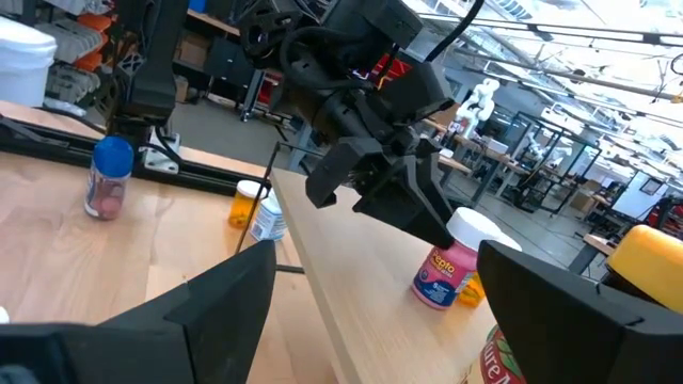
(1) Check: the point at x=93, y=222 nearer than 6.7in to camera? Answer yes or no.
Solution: no
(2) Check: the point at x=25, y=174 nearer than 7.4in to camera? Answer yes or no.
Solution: no
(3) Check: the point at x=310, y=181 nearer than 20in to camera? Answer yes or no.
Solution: yes
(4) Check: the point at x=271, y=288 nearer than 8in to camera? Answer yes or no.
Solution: yes
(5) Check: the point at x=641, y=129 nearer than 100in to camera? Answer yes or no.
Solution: no
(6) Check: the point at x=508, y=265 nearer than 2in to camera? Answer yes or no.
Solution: no
